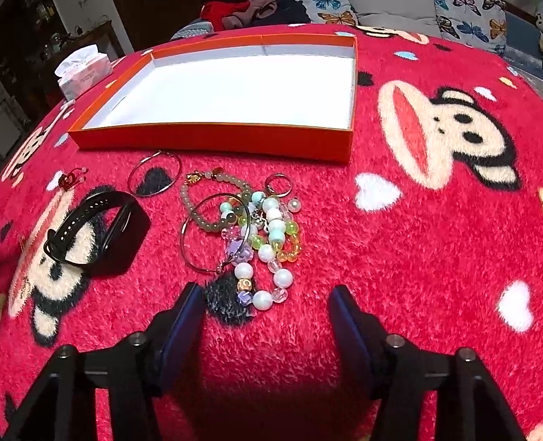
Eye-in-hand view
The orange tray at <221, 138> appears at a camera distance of 18.2 cm.
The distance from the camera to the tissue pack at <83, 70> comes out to 36.4 cm.
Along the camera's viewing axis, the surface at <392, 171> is 16.5 cm out.
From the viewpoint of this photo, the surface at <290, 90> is 23.1 cm away.
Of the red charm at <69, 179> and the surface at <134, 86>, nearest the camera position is the red charm at <69, 179>.
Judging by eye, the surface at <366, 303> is 11.9 cm from the camera.
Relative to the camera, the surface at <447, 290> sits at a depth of 11.3 cm.
